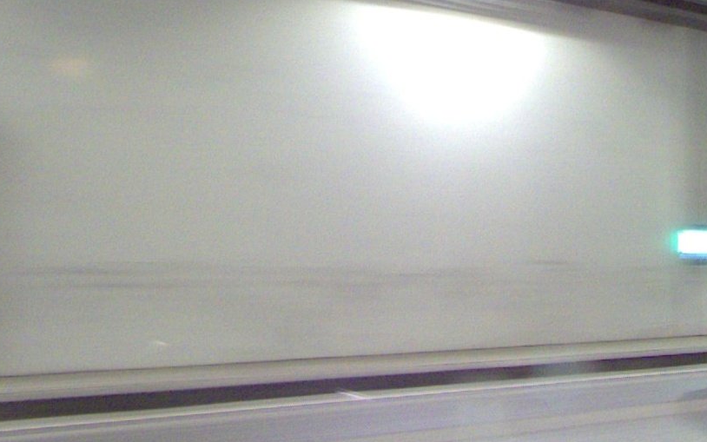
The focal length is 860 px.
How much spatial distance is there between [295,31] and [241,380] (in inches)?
150

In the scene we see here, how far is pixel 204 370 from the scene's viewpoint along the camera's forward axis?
27.7ft

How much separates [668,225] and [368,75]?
5143 mm

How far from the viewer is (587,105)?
11.4 meters

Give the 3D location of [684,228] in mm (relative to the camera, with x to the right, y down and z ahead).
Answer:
(4874, 107, 12231)

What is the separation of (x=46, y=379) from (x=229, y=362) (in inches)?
69.1

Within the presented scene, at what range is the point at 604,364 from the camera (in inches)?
380

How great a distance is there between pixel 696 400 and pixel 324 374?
11.5ft

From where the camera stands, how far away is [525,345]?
10260 mm

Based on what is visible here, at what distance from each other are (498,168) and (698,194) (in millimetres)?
3628

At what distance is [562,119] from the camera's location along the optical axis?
11.2m

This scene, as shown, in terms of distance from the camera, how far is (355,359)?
29.2 feet

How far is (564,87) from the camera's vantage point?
36.8 feet

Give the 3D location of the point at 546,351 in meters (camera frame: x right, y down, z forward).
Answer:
(2.26, 1.45, 9.76)

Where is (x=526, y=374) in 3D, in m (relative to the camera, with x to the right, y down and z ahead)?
(1.86, 1.58, 9.00)

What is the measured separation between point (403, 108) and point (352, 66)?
787 millimetres

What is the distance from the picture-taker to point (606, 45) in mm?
11588

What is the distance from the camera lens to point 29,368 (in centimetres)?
817
